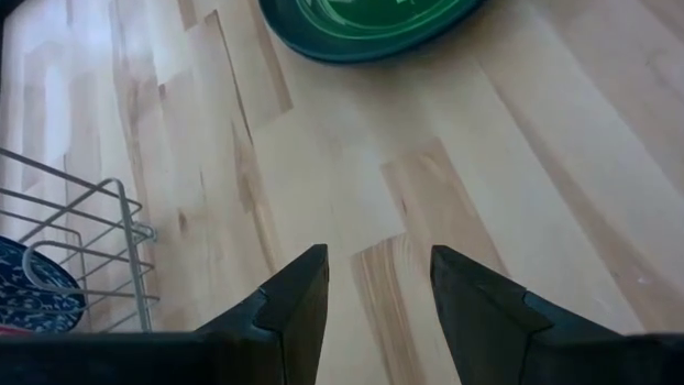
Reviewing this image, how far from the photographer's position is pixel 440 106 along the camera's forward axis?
235 mm

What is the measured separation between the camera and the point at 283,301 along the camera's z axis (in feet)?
0.224

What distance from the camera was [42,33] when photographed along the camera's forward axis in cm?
49.5

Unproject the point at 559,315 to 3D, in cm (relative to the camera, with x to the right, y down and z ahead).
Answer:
(3.9, 2.2, 6.3)

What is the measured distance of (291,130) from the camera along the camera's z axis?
0.918 feet

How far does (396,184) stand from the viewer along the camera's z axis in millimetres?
233

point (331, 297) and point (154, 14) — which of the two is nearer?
point (331, 297)

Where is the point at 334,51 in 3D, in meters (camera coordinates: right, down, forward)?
(-0.005, -0.096, 0.244)

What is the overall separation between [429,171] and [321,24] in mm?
138

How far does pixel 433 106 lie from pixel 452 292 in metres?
0.174

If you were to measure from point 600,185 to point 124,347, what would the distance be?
0.725ft

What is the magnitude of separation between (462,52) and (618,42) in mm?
87

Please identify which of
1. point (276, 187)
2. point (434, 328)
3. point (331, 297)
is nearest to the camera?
point (434, 328)

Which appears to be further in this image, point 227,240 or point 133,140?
point 133,140

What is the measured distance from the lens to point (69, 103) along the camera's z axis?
1.382ft

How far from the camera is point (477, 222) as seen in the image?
0.206 m

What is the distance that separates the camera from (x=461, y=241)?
8.17 inches

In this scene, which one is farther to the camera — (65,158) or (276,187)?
(65,158)

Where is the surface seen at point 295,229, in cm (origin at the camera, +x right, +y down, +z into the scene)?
(-3.3, 2.6, 25.5)

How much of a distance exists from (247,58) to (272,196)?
0.136 metres

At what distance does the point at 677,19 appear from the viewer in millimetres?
192

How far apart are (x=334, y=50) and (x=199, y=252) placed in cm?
18.6

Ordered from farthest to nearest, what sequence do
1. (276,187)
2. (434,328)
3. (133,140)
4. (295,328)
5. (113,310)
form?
(133,140)
(113,310)
(276,187)
(434,328)
(295,328)
